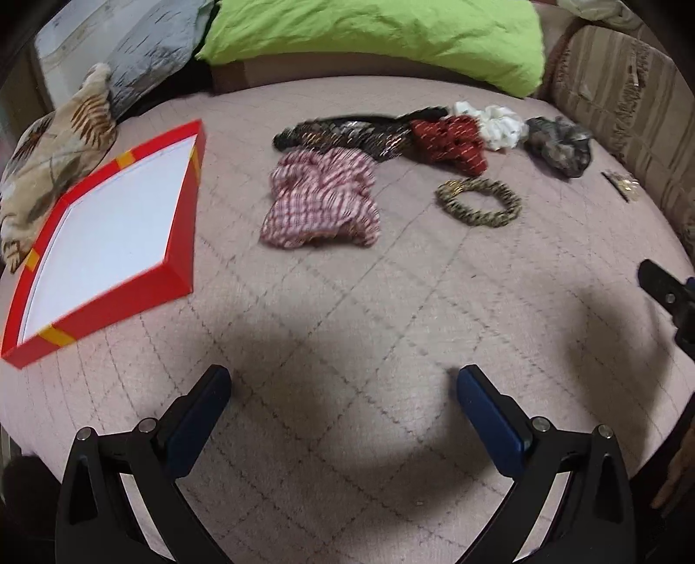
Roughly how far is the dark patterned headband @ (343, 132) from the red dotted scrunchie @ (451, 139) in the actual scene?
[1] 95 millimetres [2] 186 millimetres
[1] 95 millimetres

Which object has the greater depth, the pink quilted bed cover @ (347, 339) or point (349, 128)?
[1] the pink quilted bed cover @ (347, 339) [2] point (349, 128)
[2] point (349, 128)

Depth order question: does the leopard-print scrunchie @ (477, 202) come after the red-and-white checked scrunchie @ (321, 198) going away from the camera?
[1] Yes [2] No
[1] Yes

